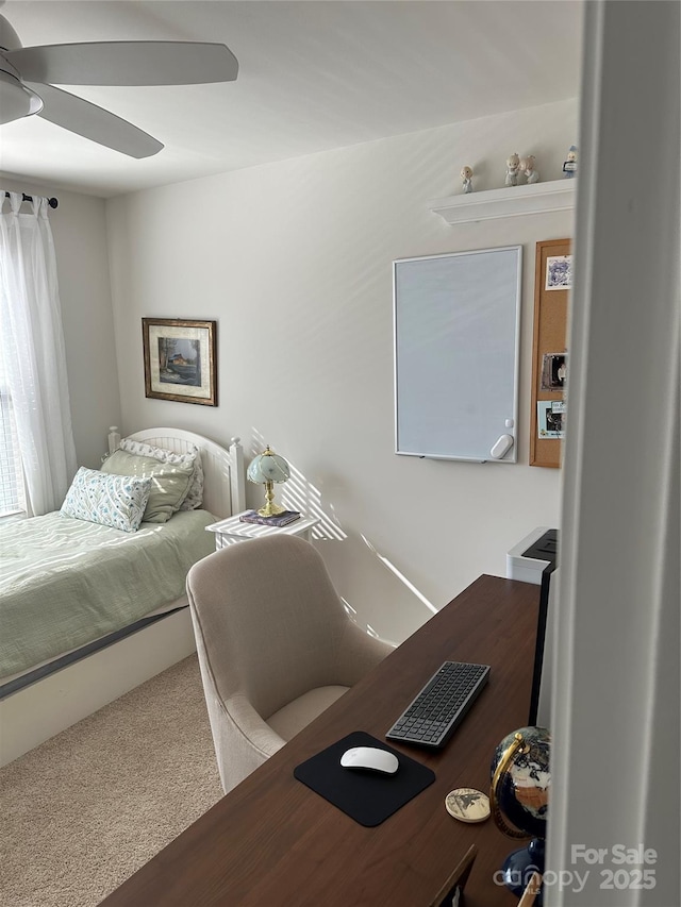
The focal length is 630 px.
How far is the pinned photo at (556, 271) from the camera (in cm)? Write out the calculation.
Endpoints: (558, 255), (558, 291)
Physical size ~ 14.5 cm
Size in pixels = 291 - 255 = 36 px
Depth = focal length * physical size / size in pixels = 630 * 14.5 / 36 = 253.8 cm
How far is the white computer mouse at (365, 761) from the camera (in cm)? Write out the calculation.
Endpoints: (341, 756), (398, 764)
Physical size ~ 10.9 cm
Size in pixels = sqrt((398 - 341)**2 + (764 - 756)**2) = 58 px
Depth = focal length * physical size / size in pixels = 630 * 10.9 / 58 = 118.4 cm
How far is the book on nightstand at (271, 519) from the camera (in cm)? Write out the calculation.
Endpoints: (239, 518), (300, 518)
Physical size ~ 32.3 cm
Size in pixels = 300 - 239 = 61 px
Depth = focal length * physical size / size in pixels = 630 * 32.3 / 61 = 333.6 cm
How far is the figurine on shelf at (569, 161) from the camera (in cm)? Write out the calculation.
Endpoints: (572, 145), (570, 178)
Physical size ~ 12.9 cm
Size in pixels = sqrt((572 - 570)**2 + (178 - 145)**2) = 33 px
Depth = focal length * physical size / size in pixels = 630 * 12.9 / 33 = 246.3 cm
